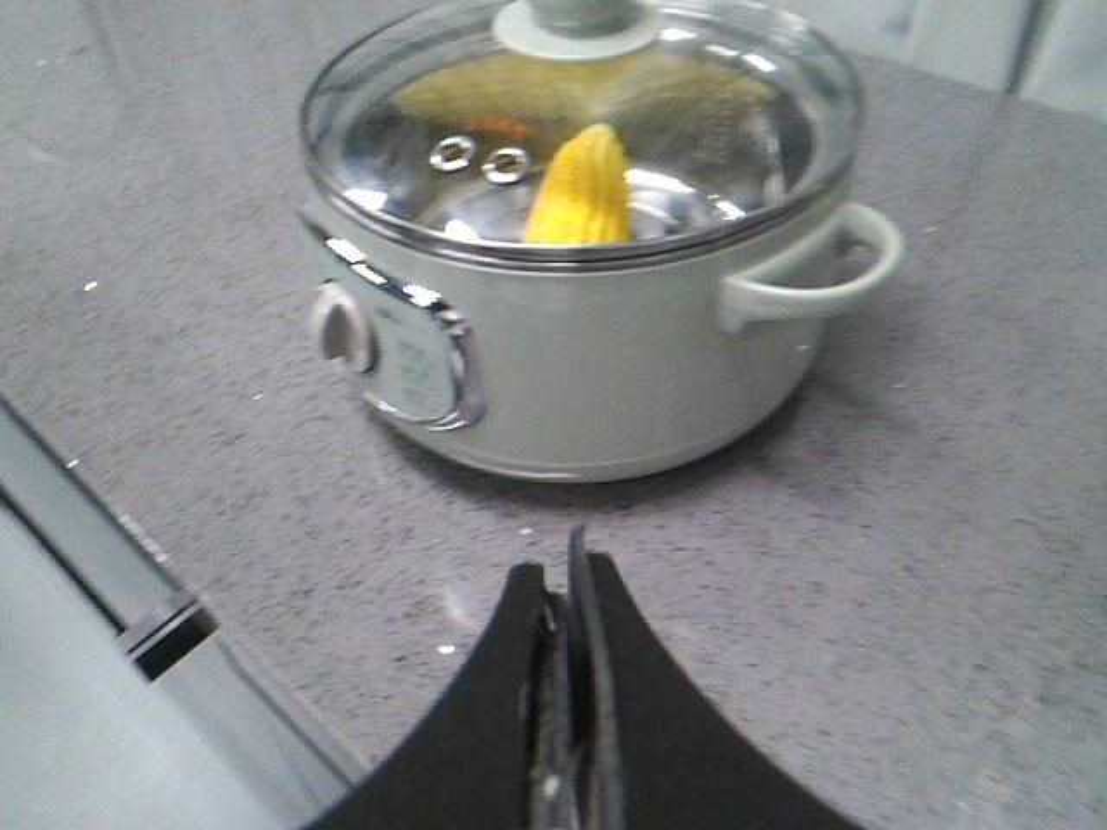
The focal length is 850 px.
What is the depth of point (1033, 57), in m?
0.622
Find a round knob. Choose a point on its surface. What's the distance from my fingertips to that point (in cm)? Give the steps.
Where the fingertips would meet: at (569, 628), depth ≈ 11.7 cm
Round knob: at (339, 327), depth ≈ 34.8 cm
Ahead = object depth - fingertip depth = 34.8 - 11.7 = 23.1 cm
Right of the fingertips ≈ -8.8 cm
Down from the fingertips ≈ -5.9 cm
Straight-line distance = √(ahead² + right² + down²) = √(23.1² + (-8.8)² + (-5.9)²) = 25.4 cm
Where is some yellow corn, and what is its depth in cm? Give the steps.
Position in the image: (582, 203)
Opposite edges: (542, 183), (627, 183)
Span in pixels = 627 - 542 = 85 px
Actual span ≈ 4.2 cm
Distance from the camera = focal length · actual span / span in pixels = 850 · 4.2 / 85 = 42.0 cm
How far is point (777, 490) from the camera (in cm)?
39.2
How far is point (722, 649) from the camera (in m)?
0.338
